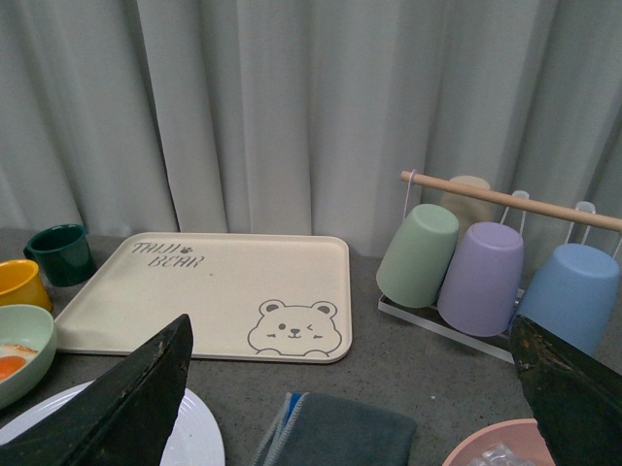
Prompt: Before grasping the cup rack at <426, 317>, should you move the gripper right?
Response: Yes.

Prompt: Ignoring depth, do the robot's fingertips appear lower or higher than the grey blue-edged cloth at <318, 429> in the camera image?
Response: Higher.

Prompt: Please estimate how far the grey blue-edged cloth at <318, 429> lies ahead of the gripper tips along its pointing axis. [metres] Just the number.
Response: 0.145

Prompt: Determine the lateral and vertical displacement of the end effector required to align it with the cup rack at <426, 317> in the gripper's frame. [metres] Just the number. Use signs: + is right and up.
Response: 0.136, -0.262

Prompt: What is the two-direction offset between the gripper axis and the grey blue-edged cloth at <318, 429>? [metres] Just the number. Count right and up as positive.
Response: -0.002, -0.265

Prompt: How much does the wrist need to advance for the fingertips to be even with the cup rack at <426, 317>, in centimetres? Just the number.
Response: 29.6

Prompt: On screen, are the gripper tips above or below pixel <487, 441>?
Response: Above.

